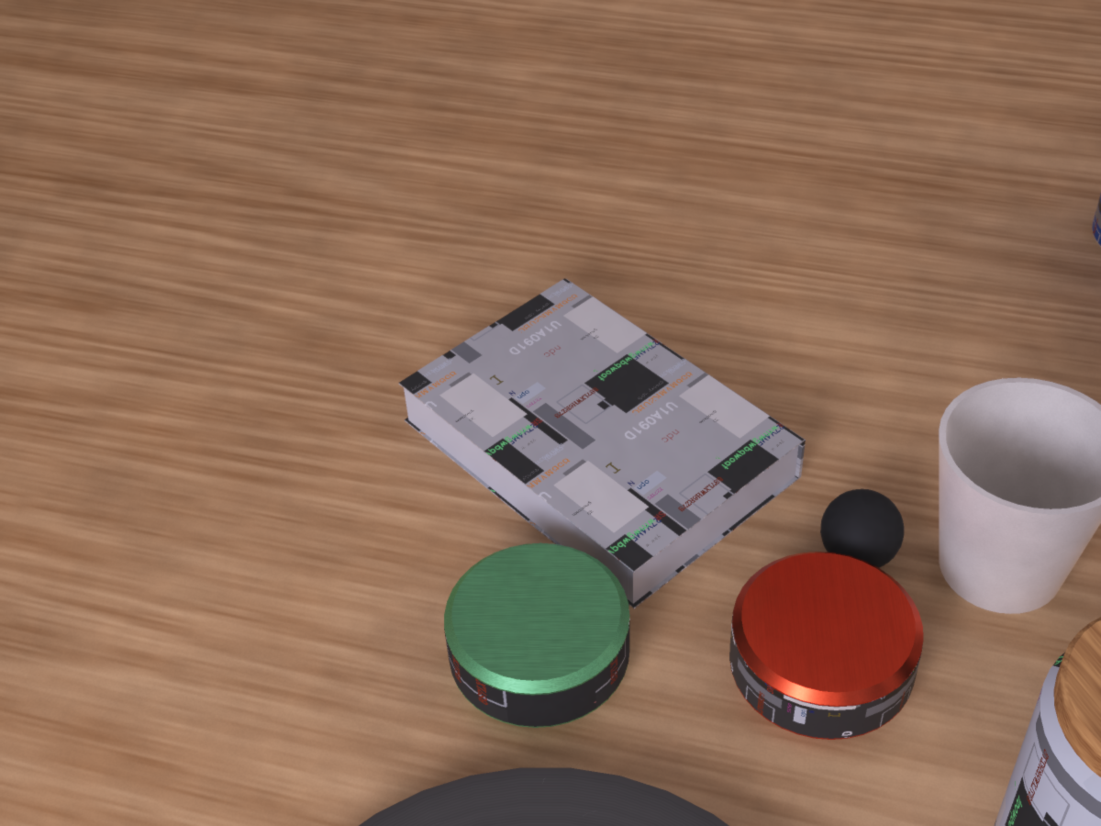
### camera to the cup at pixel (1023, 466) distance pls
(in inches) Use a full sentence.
The range from the camera to the cup at pixel (1023, 466) is 28.2 inches.

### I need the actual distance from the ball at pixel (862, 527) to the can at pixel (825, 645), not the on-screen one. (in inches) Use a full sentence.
In the real scene, the ball at pixel (862, 527) and the can at pixel (825, 645) are separated by 2.8 inches, point to point.

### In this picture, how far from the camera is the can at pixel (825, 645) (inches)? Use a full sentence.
The can at pixel (825, 645) lies at roughly 25.6 inches from the camera.

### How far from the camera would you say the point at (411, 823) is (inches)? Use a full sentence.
The scene depth at the point at (411, 823) is 24.3 inches.

